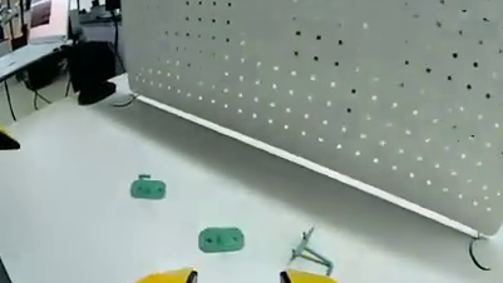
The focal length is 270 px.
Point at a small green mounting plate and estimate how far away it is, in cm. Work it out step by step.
Pixel: (213, 239)
Edges: (198, 240), (243, 240)
Size in pixels = 243 − 198 = 45 px
Real size ≈ 4.5 cm
Depth = focal length × real size ÷ size in pixels = 270 × 4.5 ÷ 45 = 27.0 cm
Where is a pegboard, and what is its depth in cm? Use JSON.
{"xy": [395, 49], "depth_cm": 22.8}
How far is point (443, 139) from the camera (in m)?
0.232
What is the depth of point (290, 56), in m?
0.308
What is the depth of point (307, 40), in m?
0.284
